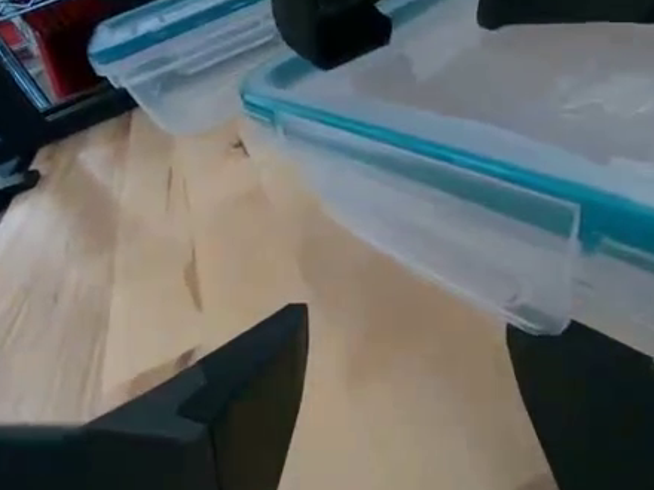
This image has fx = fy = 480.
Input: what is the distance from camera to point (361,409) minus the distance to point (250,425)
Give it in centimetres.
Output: ~9.0 cm
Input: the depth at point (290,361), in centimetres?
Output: ~8.4 cm
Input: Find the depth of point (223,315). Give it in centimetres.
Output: ~22.1 cm
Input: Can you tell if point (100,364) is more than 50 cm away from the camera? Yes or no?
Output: no
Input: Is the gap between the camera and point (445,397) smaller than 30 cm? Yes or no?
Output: yes
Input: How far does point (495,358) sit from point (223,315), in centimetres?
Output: ~12.2 cm
